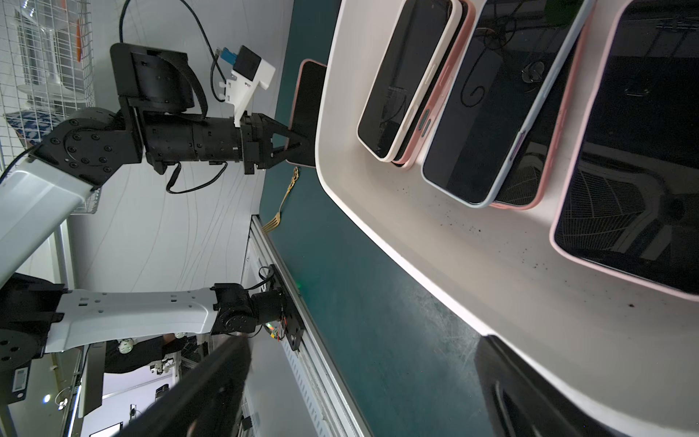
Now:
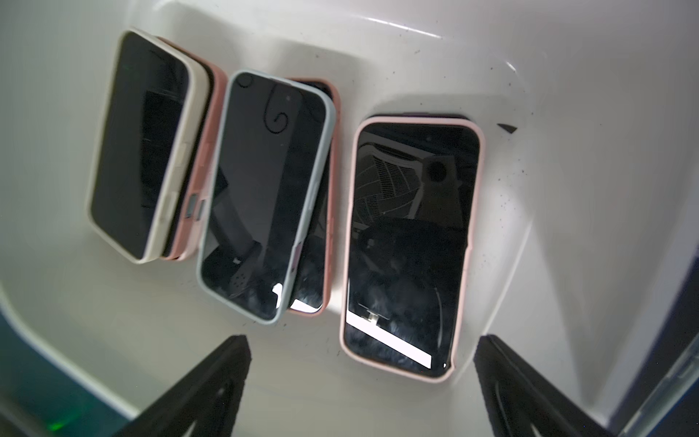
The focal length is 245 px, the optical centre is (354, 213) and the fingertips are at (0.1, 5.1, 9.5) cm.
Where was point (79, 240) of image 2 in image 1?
[350, 147]
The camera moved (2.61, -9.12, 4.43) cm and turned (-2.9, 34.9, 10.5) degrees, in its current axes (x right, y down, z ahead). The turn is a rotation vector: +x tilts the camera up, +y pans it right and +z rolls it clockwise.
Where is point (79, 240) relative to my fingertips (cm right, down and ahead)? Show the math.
Match in image 1: (350, 147)
Lens distortion: small, but non-square pixels can throw off triangulation
Depth ≈ 19.3 cm
Right of the camera = (x - centre x) × depth / focal length = (79 - 354) × 19.3 / 245 = -21.7 cm
Down from the camera = (y - centre y) × depth / focal length = (240 - 213) × 19.3 / 245 = 2.1 cm
From the fingertips = (right, down, depth) - fingertips = (-21.7, 2.1, 19.3) - (0.1, 5.1, 9.5) = (-21.8, -3.0, 9.8) cm
Is that point where the fingertips would close? no
